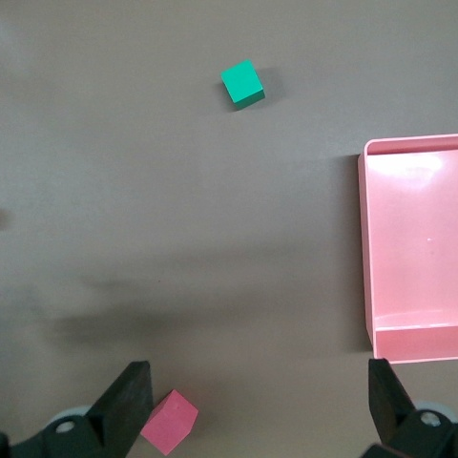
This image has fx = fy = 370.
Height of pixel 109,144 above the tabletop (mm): 0
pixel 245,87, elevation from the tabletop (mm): 47
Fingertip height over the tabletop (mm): 457
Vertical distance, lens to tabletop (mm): 614
